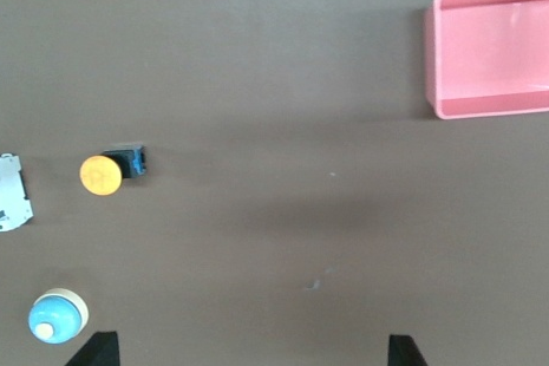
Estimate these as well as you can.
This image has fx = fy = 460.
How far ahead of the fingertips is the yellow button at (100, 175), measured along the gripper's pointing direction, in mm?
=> 277mm.
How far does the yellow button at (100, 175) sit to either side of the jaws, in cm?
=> 16.5cm to the left.
